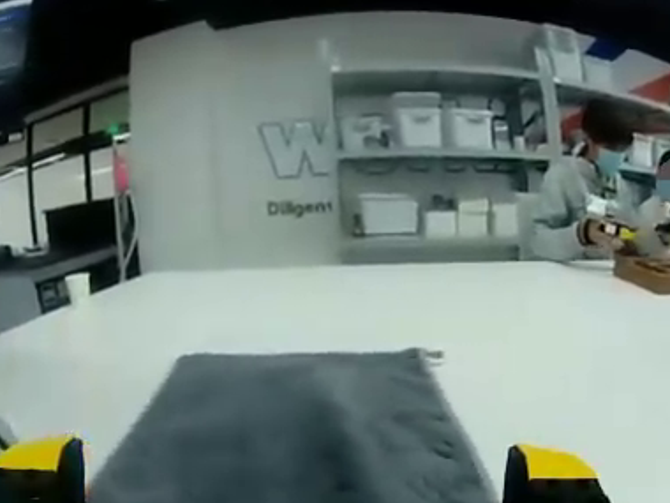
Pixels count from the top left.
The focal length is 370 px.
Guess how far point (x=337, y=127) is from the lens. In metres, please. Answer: 2.752 metres.
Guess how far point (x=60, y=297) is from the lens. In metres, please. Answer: 1.971 metres.
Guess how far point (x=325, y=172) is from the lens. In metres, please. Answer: 2.854 metres.
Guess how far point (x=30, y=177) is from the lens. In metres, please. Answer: 3.351 metres.
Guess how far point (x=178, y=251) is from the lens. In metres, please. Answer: 2.785 metres.
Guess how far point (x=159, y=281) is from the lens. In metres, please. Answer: 1.140 metres.
